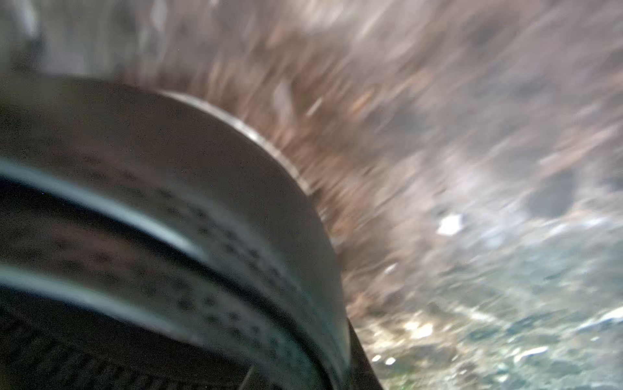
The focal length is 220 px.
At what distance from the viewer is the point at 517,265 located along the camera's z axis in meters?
0.078

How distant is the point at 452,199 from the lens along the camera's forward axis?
0.214 ft

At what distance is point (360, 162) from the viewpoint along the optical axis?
6.0 centimetres

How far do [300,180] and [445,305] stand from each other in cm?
7.9

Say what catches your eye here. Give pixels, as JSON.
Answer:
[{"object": "curved strap", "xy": [201, 189]}]

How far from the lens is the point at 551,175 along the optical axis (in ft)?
0.203

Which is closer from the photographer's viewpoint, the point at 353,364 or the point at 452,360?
the point at 353,364

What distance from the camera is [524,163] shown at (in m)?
0.060

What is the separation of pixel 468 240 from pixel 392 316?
43 mm

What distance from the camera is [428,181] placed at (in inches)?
2.47

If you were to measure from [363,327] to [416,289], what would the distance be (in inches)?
1.15

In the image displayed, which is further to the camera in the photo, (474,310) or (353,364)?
(474,310)

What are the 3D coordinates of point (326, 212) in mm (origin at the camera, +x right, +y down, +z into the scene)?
(6, 4, 68)

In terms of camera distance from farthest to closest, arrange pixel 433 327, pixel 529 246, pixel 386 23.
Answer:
pixel 433 327 > pixel 529 246 > pixel 386 23

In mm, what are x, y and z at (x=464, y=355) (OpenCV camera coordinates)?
(77, 72, 108)

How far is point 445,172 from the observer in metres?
0.061

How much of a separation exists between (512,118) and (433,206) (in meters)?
0.027

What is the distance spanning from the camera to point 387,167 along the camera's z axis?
61mm
